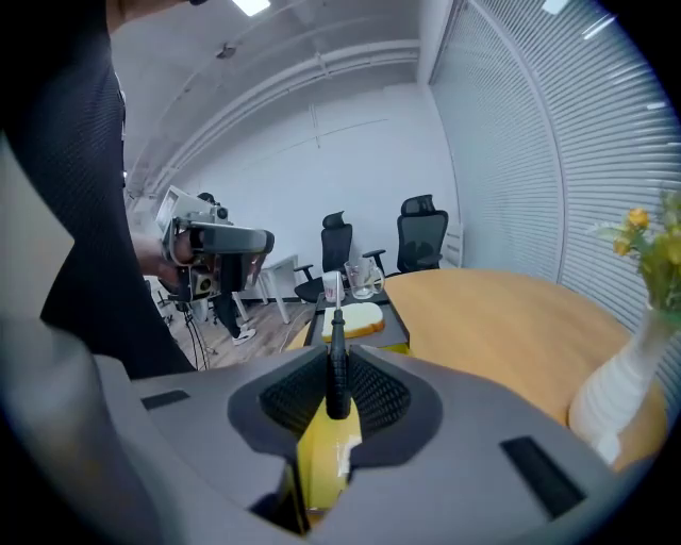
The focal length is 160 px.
(1) Distance of the surface at [381, 147] from the lens?
Solution: The distance between the lens and the surface at [381, 147] is 1.46 metres.
(2) What's the camera depth reading for the surface at [225, 182]?
Solution: The depth at the surface at [225, 182] is 2.07 metres.
(3) The surface at [418, 263] — depth?
Solution: From the viewpoint of this photo, the surface at [418, 263] is 0.94 metres away.
(4) Which one is closer up, the surface at [308, 304] or the surface at [410, 153]?
Solution: Between the surface at [308, 304] and the surface at [410, 153], the one that comes first in depth is the surface at [410, 153].
